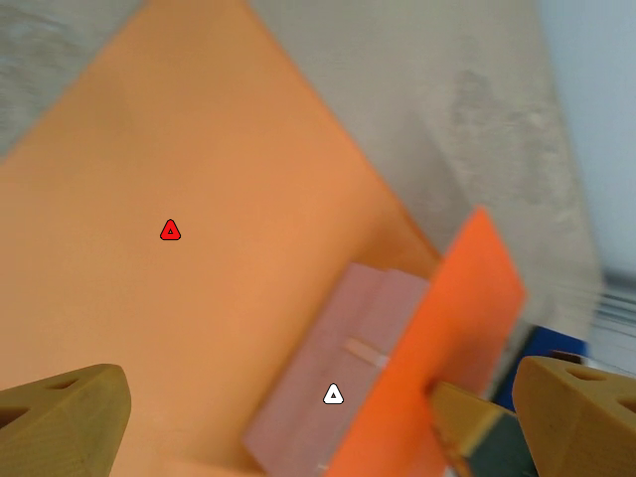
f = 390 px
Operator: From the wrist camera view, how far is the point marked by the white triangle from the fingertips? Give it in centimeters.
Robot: 15.6
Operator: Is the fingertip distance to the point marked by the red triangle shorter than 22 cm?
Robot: yes
